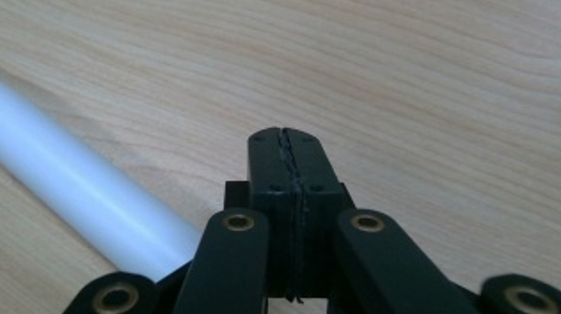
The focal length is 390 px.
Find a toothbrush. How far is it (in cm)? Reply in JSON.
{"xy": [126, 224], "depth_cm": 11.0}
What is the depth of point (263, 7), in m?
0.19
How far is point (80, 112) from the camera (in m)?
0.17
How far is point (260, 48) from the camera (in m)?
0.18
